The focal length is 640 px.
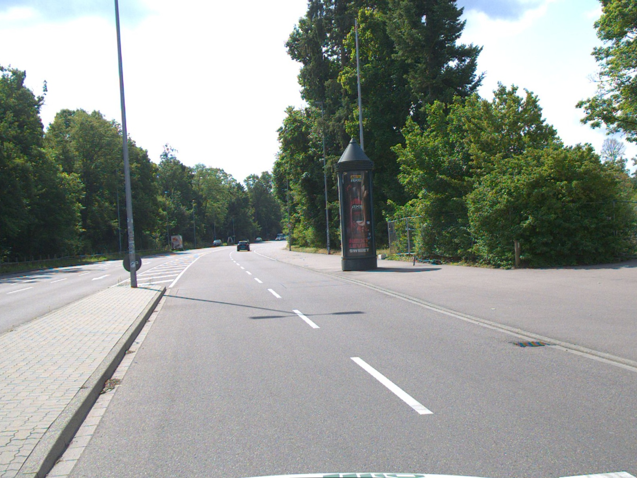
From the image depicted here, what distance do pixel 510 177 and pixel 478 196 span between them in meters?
1.45

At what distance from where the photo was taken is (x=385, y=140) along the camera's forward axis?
42.0 m

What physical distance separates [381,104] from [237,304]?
28945 mm

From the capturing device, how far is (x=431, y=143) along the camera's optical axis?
30961 millimetres

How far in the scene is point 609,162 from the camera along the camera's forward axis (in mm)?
20299

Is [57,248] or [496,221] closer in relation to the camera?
[496,221]

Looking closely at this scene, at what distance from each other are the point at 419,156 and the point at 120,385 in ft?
74.9

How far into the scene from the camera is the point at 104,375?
7.15 m

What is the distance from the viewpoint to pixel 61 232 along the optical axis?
214 feet

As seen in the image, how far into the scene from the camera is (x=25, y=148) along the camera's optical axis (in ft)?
167

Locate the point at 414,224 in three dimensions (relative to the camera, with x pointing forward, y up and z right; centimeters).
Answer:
(3308, 70, 498)

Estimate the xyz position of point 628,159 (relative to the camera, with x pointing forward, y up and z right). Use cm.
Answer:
(2089, 249, 1023)

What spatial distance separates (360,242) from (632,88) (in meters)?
26.7

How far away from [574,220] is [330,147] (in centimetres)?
3726

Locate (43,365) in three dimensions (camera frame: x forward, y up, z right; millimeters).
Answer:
(8060, -1481, -3394)

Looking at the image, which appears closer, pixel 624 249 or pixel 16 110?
pixel 624 249

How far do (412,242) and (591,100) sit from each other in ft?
82.5

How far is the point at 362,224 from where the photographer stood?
27.0 metres

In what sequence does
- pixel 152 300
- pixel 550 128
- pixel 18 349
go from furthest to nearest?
1. pixel 550 128
2. pixel 152 300
3. pixel 18 349

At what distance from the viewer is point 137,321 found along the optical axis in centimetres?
1230

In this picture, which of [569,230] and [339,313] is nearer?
[339,313]

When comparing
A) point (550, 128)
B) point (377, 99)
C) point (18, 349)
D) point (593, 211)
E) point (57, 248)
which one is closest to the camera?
point (18, 349)

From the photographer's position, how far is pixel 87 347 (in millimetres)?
9286
